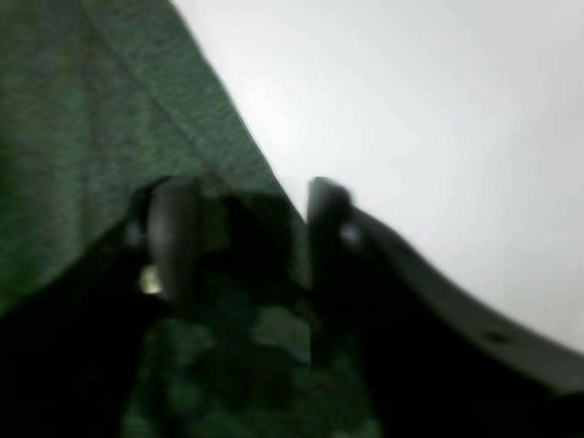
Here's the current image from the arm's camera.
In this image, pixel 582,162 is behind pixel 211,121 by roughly four centimetres.
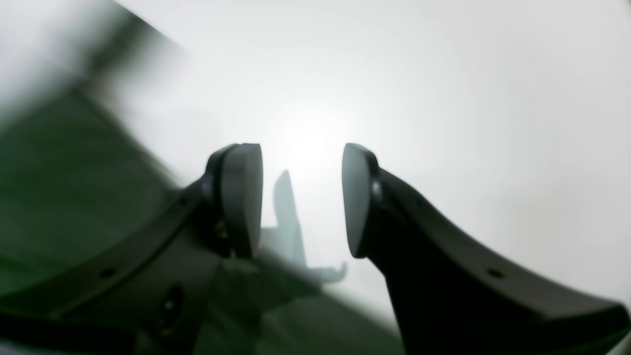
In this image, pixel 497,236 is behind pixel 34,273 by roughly seven centimetres.
